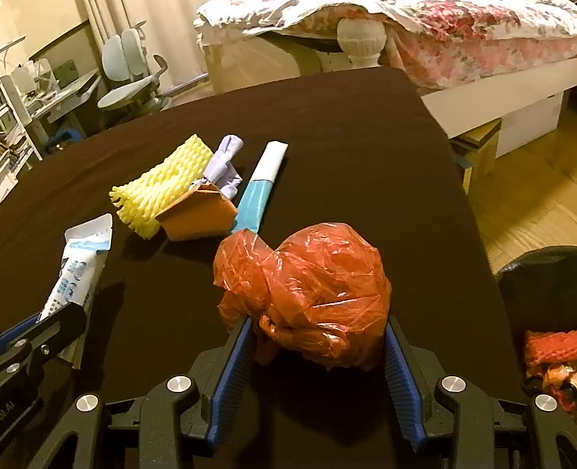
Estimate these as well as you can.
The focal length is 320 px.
1. Compare the depth of pixel (404, 259) and pixel (488, 226); which is closer to the camera?
A) pixel (488, 226)
B) pixel (404, 259)
B
2. am i right that pixel (349, 341) is further from camera than pixel (233, 12)
A) Yes
B) No
B
3. Between pixel (321, 118) and pixel (285, 452), what's closest to the camera?
A) pixel (285, 452)
B) pixel (321, 118)
A
4. Depth estimate for pixel (371, 91), please.
A) 15.4 centimetres
B) 61.3 centimetres
C) 30.7 centimetres
C
5. Distance, pixel (233, 12) to pixel (371, 91)?
A) 55.9 centimetres
B) 106.7 centimetres
C) 15.3 centimetres
D) 29.3 centimetres
B
